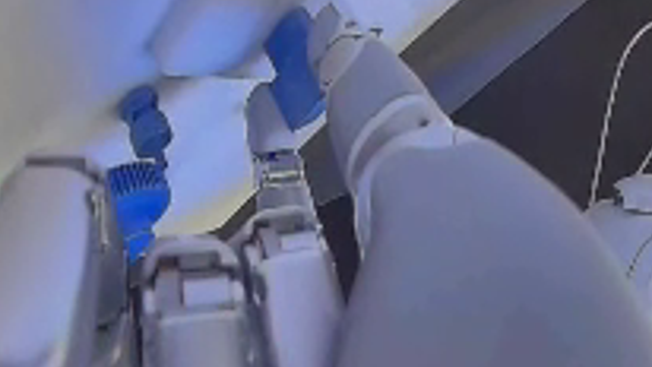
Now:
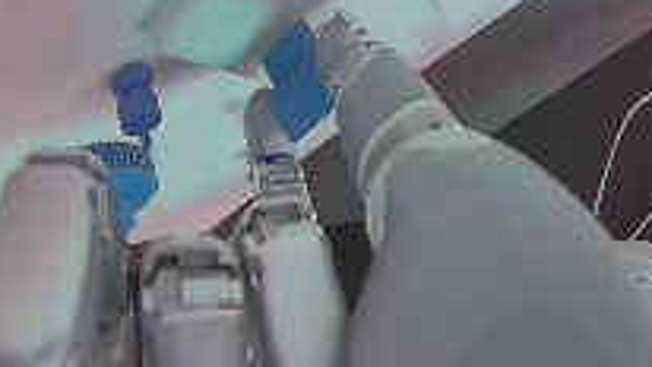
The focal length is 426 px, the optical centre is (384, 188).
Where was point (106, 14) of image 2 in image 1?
[108, 47]
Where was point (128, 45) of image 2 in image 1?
[132, 72]
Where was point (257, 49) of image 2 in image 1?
[256, 46]
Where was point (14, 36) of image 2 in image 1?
[20, 88]
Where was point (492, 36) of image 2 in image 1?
out of view
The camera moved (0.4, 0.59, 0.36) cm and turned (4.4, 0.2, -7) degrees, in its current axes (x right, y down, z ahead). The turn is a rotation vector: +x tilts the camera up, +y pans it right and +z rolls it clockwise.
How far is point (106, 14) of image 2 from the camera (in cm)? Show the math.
Match in image 1: (108, 47)
Lens distortion: too large to triangulate
Estimated depth ≈ 9.7 cm
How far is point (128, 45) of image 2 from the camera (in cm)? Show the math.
Match in image 1: (132, 72)
Lens distortion: too large to triangulate
Estimated depth ≈ 11.2 cm
